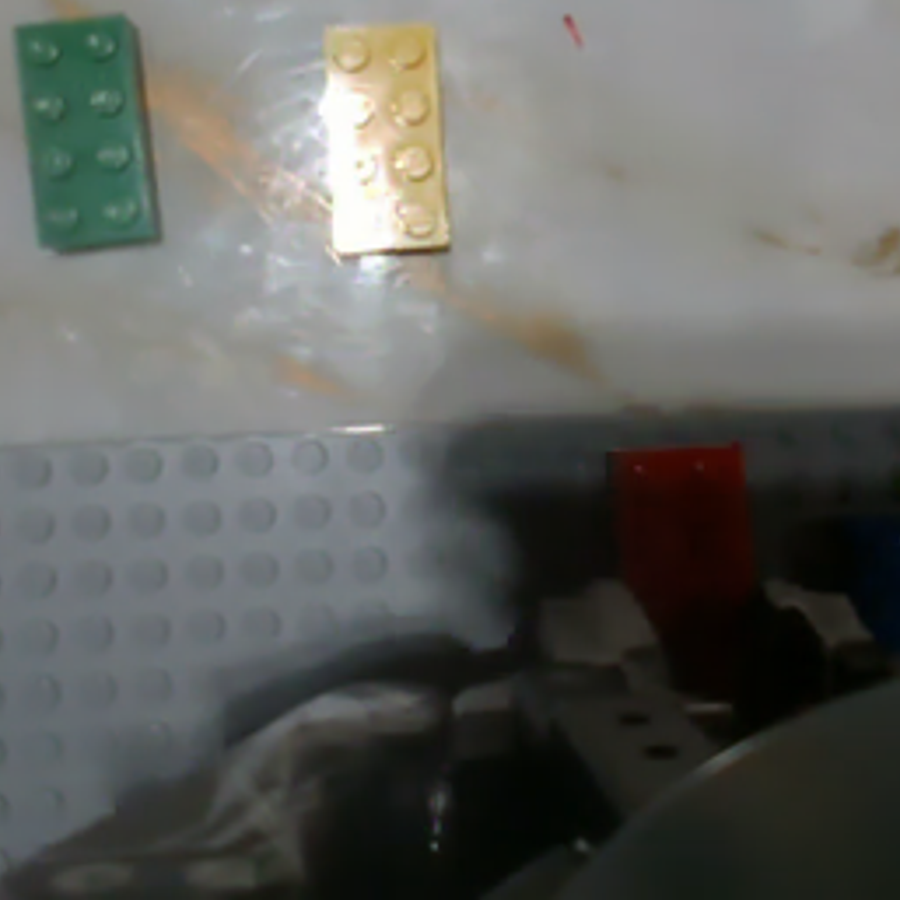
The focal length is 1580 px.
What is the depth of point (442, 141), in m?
0.228
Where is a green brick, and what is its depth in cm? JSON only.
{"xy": [71, 54], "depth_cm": 22.5}
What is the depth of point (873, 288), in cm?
23.5
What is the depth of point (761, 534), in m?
0.230
